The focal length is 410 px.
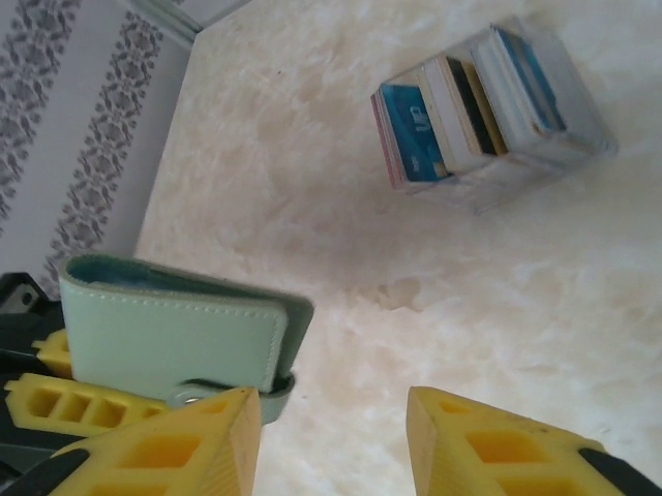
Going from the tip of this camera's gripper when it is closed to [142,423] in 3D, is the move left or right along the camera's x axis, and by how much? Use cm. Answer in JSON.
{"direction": "left", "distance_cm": 3.4}

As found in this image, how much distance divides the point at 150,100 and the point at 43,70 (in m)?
0.16

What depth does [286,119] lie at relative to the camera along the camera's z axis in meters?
0.49

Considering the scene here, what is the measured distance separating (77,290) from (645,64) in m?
0.33

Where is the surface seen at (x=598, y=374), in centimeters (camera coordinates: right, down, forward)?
(15.2, 7.0, 22.9)

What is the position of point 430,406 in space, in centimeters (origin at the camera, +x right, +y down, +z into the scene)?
(1.9, 3.0, 7.8)

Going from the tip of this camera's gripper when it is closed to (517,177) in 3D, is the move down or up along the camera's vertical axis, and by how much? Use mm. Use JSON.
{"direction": "up", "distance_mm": 84}

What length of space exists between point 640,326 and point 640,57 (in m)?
0.17

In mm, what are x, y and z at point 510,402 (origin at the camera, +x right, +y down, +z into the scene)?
(113, 95, 255)

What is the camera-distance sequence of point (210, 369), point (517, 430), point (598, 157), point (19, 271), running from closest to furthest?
1. point (517, 430)
2. point (210, 369)
3. point (598, 157)
4. point (19, 271)

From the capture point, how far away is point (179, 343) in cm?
13.4

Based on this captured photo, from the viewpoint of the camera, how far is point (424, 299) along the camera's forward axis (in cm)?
31.1

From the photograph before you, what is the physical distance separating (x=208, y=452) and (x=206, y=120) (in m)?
0.63

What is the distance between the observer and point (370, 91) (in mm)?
406

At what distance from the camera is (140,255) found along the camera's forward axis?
657mm

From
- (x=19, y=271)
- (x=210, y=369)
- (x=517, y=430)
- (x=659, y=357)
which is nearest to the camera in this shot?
(x=517, y=430)

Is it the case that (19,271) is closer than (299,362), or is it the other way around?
(299,362)

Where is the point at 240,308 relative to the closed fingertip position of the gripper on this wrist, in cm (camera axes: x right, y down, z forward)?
(-2.9, -1.8, 3.3)

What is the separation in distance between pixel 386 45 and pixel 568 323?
0.31 m

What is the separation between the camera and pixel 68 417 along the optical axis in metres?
0.15

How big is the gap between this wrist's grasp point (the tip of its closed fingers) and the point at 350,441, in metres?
0.26

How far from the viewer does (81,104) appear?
26.01 inches

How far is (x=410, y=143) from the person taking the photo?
0.887 ft

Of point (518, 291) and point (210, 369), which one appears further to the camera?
point (518, 291)

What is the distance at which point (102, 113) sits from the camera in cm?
68.5

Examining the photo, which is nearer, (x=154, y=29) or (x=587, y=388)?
(x=587, y=388)

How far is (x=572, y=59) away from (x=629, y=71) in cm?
3.9
